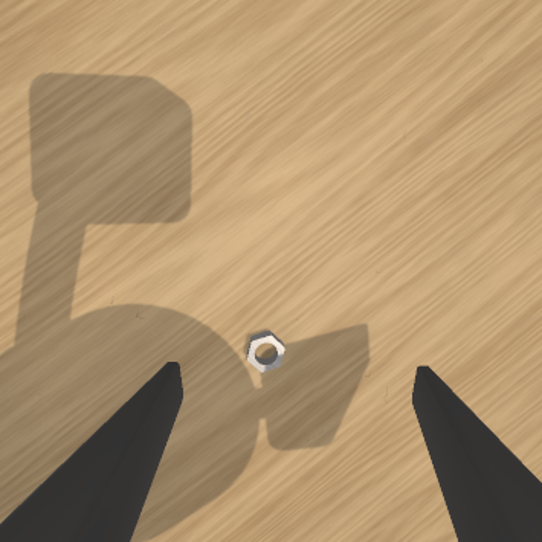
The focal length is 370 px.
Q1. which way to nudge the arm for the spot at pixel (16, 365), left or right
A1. left

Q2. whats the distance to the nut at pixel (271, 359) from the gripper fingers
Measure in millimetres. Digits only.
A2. 24

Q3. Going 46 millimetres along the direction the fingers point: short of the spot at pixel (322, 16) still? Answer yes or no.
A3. yes

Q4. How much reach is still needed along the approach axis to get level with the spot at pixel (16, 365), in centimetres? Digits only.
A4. 0.9

